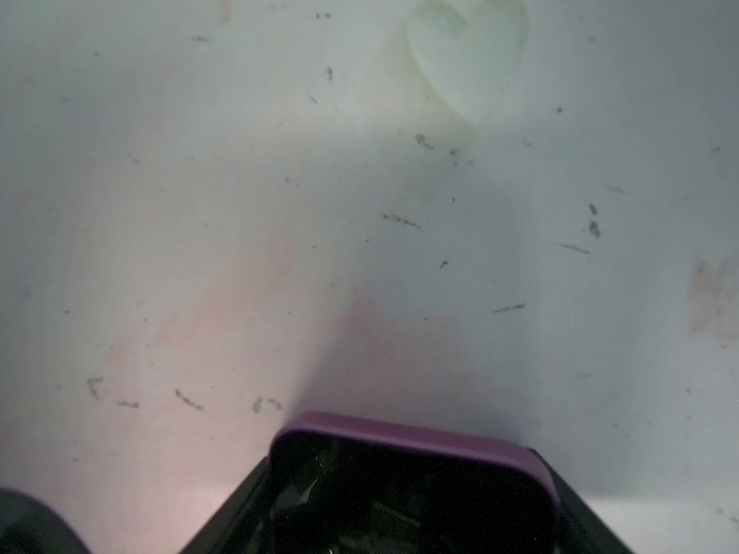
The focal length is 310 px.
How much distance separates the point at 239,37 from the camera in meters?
0.10

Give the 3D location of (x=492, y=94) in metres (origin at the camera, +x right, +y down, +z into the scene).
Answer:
(0.035, -0.048, 0.087)

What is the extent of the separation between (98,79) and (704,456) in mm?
208

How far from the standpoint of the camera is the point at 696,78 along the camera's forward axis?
0.08 metres

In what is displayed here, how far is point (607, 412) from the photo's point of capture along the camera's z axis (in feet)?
0.28

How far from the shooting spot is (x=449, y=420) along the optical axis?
0.301ft

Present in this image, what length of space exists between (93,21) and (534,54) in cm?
12.6

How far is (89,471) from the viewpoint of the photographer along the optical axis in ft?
0.35

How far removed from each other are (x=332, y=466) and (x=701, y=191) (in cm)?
12.5

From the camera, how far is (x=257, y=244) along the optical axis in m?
0.10

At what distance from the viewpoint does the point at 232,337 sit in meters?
0.10

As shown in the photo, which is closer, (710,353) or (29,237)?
(710,353)

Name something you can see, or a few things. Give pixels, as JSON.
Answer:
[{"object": "purple-cased phone", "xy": [405, 479]}]

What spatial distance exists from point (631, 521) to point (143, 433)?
156 mm

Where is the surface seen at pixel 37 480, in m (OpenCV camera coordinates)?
(-0.108, 0.062, 0.109)

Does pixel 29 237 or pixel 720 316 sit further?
pixel 29 237

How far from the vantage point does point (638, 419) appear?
3.38 inches
